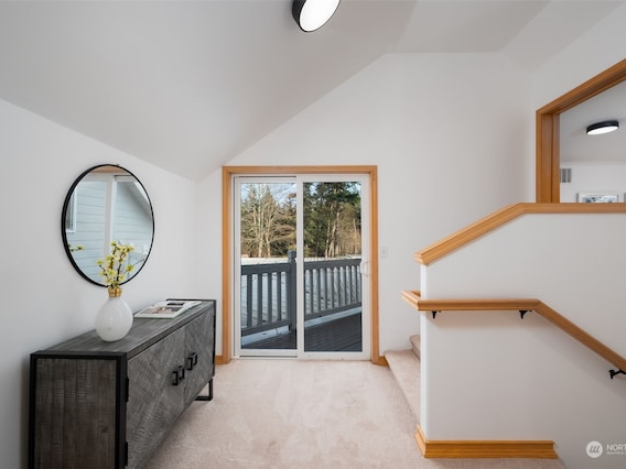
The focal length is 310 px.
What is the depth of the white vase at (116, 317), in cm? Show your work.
Opposite edges: (120, 288), (99, 337)
True size ≈ 26.9 cm
Size in pixels = √((120 - 99)² + (337 - 288)²) = 53 px
Distance from the camera = focal length · true size / size in pixels = 310 · 26.9 / 53 = 157.3 cm
